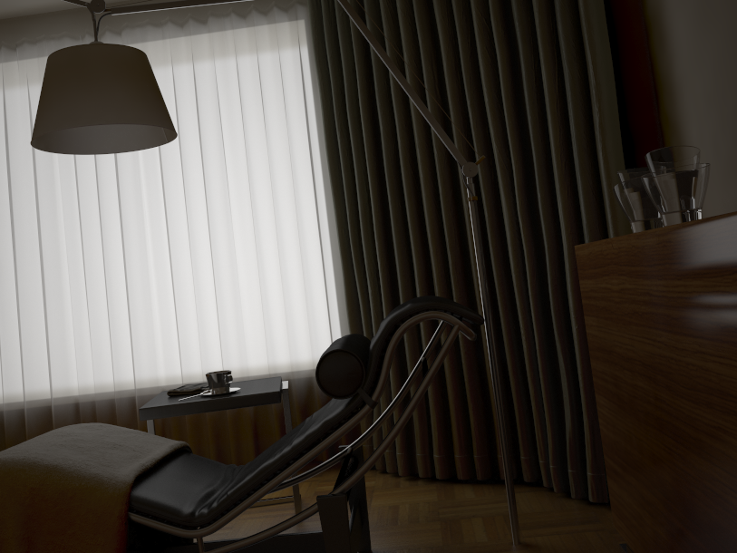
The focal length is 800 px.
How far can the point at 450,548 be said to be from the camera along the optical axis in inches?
102

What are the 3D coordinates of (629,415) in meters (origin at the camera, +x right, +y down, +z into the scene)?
(0.64, 0.34, 2.00)

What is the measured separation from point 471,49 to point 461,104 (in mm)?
223

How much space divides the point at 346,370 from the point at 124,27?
8.84 feet

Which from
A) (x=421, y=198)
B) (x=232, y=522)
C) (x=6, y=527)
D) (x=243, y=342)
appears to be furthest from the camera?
(x=243, y=342)

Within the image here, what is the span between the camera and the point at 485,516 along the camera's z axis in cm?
289

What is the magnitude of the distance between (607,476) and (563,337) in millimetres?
669

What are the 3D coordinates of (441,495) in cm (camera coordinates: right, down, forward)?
(29, 86, 323)

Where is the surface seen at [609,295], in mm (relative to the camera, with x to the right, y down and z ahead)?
(603, 45, 2029)

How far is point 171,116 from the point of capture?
396 centimetres

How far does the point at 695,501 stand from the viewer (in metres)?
1.58

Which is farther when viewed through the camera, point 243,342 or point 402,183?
point 243,342

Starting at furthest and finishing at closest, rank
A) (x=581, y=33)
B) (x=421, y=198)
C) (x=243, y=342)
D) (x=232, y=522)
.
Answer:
(x=243, y=342), (x=421, y=198), (x=232, y=522), (x=581, y=33)

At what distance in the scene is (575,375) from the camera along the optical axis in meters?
2.92

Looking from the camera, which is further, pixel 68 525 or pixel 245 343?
pixel 245 343

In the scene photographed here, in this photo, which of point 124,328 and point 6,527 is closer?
point 6,527

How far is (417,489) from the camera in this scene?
3363mm

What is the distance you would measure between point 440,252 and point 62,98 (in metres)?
1.65

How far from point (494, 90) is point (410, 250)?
0.79m

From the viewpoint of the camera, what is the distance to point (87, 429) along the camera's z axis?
2559mm

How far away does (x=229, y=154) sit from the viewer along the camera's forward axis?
156 inches

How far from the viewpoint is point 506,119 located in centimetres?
304

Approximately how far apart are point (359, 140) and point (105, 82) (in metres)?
1.50
